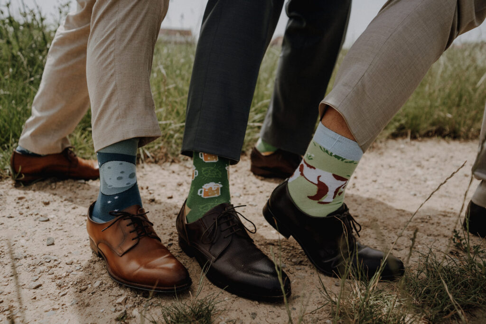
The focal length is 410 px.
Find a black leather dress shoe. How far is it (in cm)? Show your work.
Pixel: (327, 238)
Edge pixels: (266, 203), (396, 277)
Size in the image = sqrt((396 - 266)^2 + (277 - 203)^2) = 150 px
True size ≈ 27.3 cm
Depth = focal length * true size / size in the image = 410 * 27.3 / 150 = 74.6 cm
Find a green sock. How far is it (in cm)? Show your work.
Pixel: (324, 172)
Edge pixels: (306, 213), (341, 135)
Size in the image = sqrt((341 - 306)^2 + (213 - 135)^2) = 85 px
True size ≈ 14.8 cm
Depth = focal length * true size / size in the image = 410 * 14.8 / 85 = 71.4 cm
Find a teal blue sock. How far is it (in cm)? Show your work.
Pixel: (116, 180)
Edge pixels: (108, 220), (125, 140)
Size in the image = sqrt((125 - 108)^2 + (220 - 140)^2) = 82 px
True size ≈ 14.8 cm
Depth = focal length * true size / size in the image = 410 * 14.8 / 82 = 74.0 cm
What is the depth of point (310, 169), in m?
0.735
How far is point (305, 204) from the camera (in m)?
0.757
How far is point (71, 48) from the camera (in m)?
0.964
